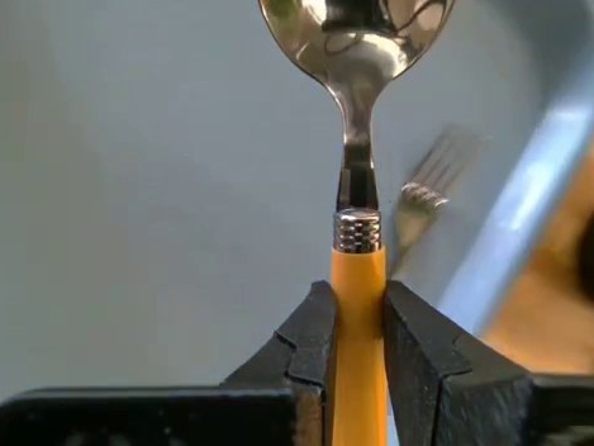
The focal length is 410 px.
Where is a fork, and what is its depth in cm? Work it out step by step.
Position in the image: (455, 147)
Opposite edges: (397, 233), (469, 130)
Size in pixels = sqrt((469 - 397)^2 + (233 - 130)^2) = 126 px
True size ≈ 6.9 cm
Depth = focal length * true size / size in pixels = 410 * 6.9 / 126 = 22.5 cm
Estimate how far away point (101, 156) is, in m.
0.181
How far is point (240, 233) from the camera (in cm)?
20.1
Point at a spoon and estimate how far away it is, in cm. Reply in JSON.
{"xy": [353, 42], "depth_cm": 8.8}
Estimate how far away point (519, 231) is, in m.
0.222
